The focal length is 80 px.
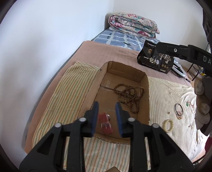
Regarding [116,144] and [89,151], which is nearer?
[89,151]

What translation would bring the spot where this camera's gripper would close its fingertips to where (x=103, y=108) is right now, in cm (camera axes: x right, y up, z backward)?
(-0.9, -4.2, -12.1)

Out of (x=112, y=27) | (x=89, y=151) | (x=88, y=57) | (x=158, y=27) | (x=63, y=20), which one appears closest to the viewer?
(x=89, y=151)

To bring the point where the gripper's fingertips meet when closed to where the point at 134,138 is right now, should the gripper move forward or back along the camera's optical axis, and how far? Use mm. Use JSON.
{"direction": "back", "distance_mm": 78}

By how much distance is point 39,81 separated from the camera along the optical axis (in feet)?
0.776

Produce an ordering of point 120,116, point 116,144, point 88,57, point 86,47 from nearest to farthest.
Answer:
point 120,116, point 116,144, point 88,57, point 86,47

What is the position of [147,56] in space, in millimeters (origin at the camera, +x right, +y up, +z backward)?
(234, 153, -406)

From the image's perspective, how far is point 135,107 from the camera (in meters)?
0.265

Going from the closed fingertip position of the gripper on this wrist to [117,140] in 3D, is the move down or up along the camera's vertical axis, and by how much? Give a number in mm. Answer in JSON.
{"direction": "down", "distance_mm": 116}

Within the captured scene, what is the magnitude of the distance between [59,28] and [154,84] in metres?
0.515

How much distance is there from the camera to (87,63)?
391mm

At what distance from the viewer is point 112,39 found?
2.333ft

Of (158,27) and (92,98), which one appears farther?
(158,27)

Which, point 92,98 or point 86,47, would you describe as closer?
point 92,98

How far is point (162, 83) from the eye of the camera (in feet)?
1.212

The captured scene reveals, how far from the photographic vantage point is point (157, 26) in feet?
3.463

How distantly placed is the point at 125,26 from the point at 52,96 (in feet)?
3.737

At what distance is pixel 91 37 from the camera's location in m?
0.649

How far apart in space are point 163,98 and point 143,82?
0.454ft

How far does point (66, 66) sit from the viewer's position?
360 millimetres

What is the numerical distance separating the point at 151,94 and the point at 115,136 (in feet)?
0.759

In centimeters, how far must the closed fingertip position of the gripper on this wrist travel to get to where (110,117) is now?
12.2

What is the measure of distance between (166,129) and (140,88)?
20.4 cm

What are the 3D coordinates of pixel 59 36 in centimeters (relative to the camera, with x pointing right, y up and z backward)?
(-20.9, 21.2, -27.4)

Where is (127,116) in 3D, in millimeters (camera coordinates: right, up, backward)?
(24, -38, -85)

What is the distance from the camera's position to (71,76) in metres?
0.317

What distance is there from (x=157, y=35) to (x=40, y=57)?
6.031 feet
